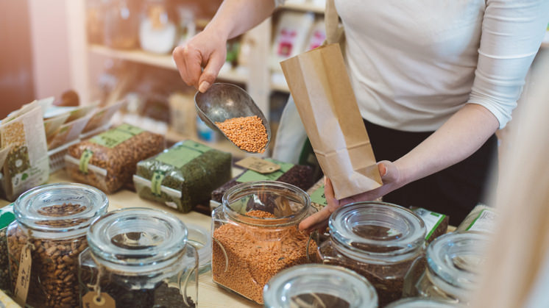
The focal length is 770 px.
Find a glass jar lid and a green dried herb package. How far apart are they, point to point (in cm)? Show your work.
Glass jar lid: pixel (137, 240), depth ≈ 101.2 cm
Green dried herb package: pixel (182, 175), depth ≈ 134.9 cm
Offset in the image plane ≈ 7.8 cm
Depth offset = 134.9 − 101.2 = 33.7 cm
Total distance = √(offset in the image plane² + depth offset²) = √(7.8² + 33.7²) = 34.6 cm
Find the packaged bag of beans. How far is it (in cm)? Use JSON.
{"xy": [112, 156], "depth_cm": 141.2}
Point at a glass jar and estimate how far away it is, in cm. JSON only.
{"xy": [257, 235], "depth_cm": 106.6}
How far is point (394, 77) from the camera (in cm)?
137.8
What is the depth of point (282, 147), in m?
1.600
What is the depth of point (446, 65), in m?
1.321
